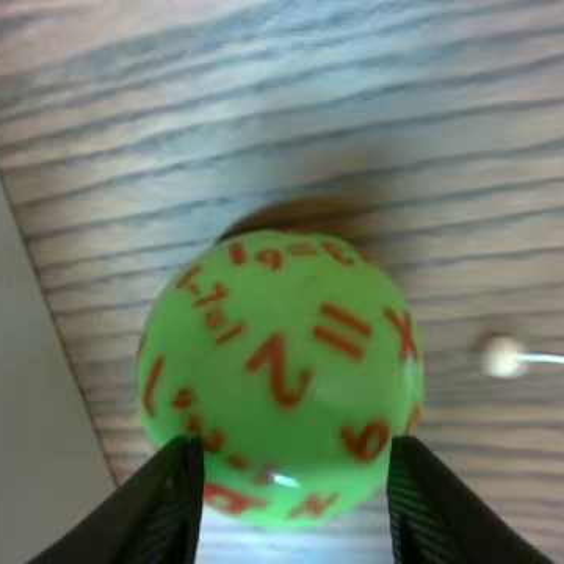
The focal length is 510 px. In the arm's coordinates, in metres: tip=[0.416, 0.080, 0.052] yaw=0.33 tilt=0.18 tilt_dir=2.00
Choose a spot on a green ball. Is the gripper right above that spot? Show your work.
Green ball: at (282, 357)
Spot straight below the gripper: (285, 466)
Offset right in the picture ≈ -0.001 m
Offset up in the picture ≈ 0.022 m
Picture right, in the arm's axes = (cos(yaw), sin(yaw)) = (cos(0.33), sin(0.33)) = (0.946, 0.324)
Picture up, in the arm's axes = (-sin(yaw), cos(yaw)) = (-0.324, 0.946)
Move = offset right × picture right + offset up × picture up = -0.001 × (0.946, 0.324) + 0.022 × (-0.324, 0.946) = (-0.008, 0.020) m
Target = tip + move = (0.416, 0.080) + (-0.008, 0.020) = (0.408, 0.100) m
Distance to move = √((-0.008)² + 0.020²) = 0.022 m
Lined up (within 0.02 m)? 0.022 ≥ 0.02, so no
